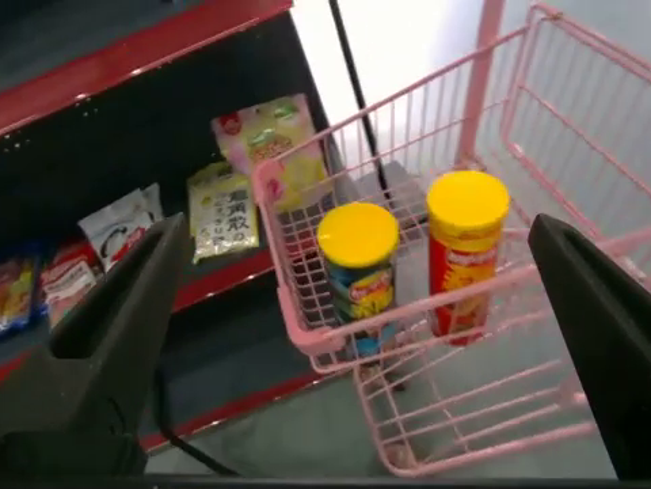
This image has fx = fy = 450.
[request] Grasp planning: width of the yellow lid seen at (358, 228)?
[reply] approximately 6.7 centimeters
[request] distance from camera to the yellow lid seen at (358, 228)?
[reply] approximately 38.1 centimeters
